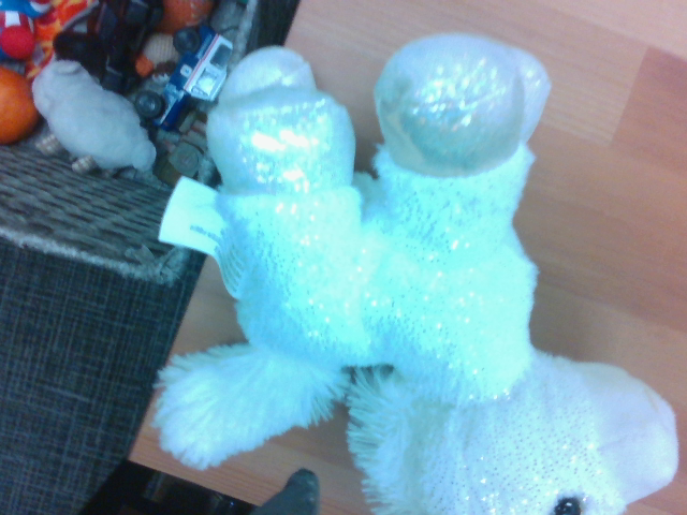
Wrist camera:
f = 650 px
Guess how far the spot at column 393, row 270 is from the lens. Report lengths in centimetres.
approx. 21.4 centimeters
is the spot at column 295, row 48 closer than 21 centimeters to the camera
no
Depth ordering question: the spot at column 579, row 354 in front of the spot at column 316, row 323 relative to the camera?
no
